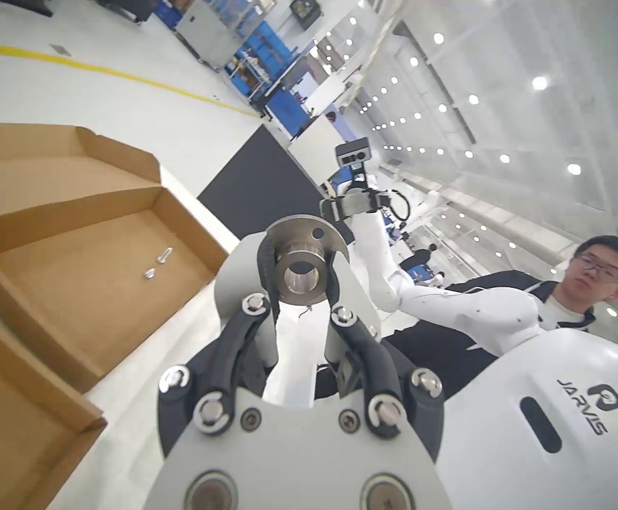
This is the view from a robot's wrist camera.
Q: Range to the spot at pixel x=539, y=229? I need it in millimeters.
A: ~4790 millimeters
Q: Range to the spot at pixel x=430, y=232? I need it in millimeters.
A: ~6633 millimeters
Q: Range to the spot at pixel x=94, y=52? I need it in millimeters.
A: ~1883 millimeters
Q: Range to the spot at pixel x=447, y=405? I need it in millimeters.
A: ~392 millimeters
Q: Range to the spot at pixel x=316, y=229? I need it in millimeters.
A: ~134 millimeters
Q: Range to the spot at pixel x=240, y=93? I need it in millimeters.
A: ~5443 millimeters
